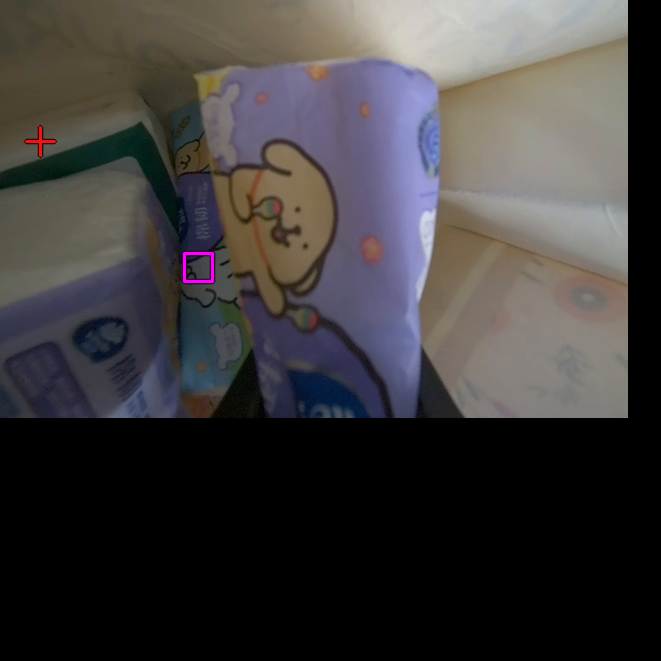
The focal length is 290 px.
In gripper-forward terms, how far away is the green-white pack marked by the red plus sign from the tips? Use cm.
Close to 3.4cm.
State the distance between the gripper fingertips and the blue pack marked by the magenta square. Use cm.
7.0cm.
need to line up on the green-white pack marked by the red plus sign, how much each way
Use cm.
Adjust 10.8cm to the left and 4.8cm up.
